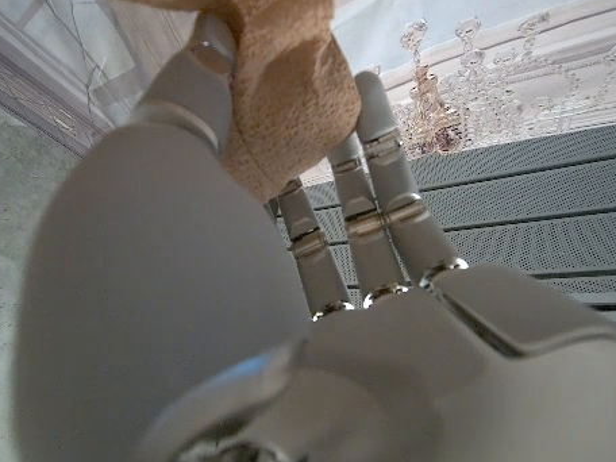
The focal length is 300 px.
In this picture, how far from the camera is point (16, 177)?
=> 25.8 inches
In this picture, how far from the camera is point (504, 207)?
=> 44.2 inches
In this picture, how far from the camera is point (497, 189)?
=> 45.8 inches
In this picture, how far from the camera is point (12, 268)?
=> 24.7 inches
In this picture, how far from the camera is point (101, 91)?
=> 19.7 inches
